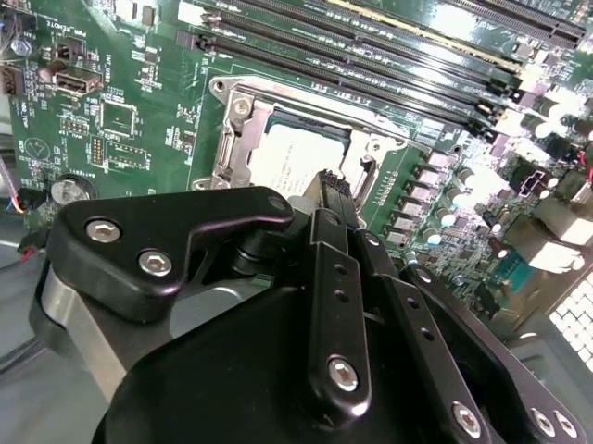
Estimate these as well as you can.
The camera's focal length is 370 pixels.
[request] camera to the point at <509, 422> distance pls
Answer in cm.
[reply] approximately 8.1 cm
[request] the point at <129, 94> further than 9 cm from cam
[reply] yes
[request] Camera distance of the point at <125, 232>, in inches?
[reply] approximately 3.0 in
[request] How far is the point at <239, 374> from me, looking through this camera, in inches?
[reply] approximately 2.5 in
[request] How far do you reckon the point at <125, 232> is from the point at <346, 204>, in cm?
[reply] approximately 8.9 cm
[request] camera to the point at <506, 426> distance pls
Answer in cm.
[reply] approximately 8.1 cm
